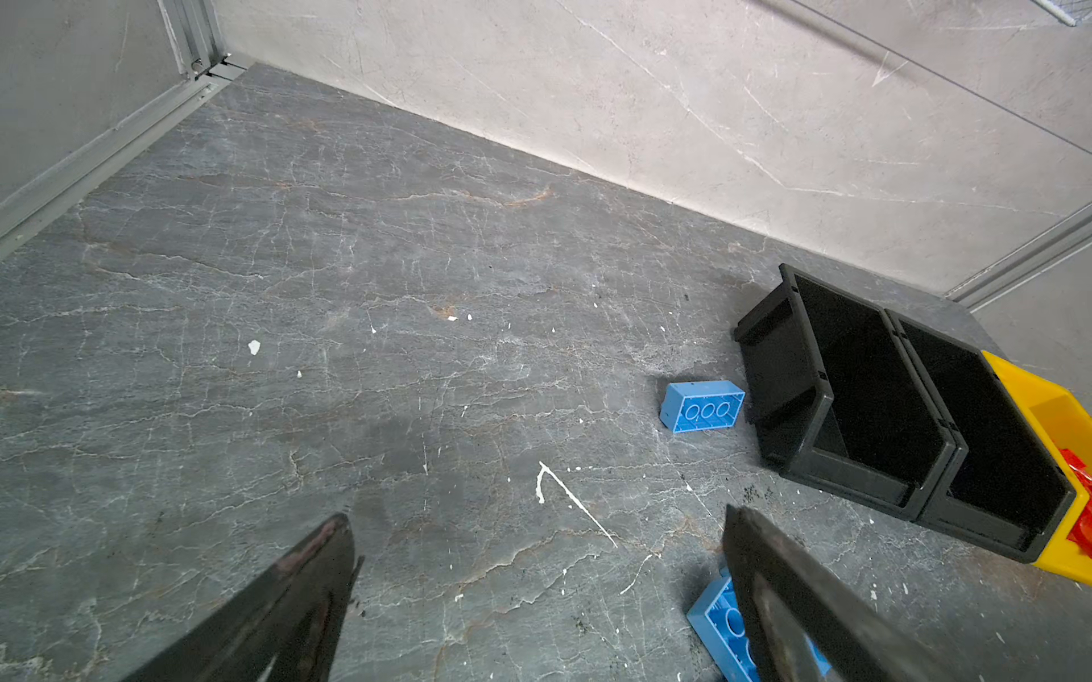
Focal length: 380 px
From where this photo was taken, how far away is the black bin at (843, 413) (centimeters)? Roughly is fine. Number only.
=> 38
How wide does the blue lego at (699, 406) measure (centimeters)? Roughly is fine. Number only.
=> 4
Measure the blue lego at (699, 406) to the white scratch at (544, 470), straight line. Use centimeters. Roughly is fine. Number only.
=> 14
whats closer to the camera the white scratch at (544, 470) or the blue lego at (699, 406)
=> white scratch
